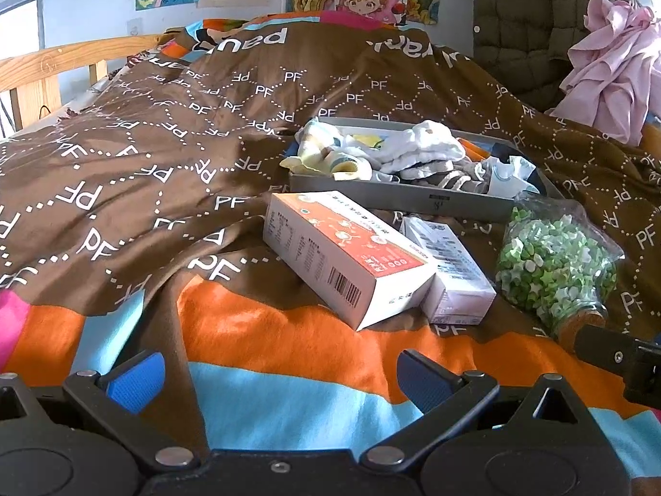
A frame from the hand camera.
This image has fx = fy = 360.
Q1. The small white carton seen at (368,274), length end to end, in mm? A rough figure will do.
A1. 143mm, roughly.

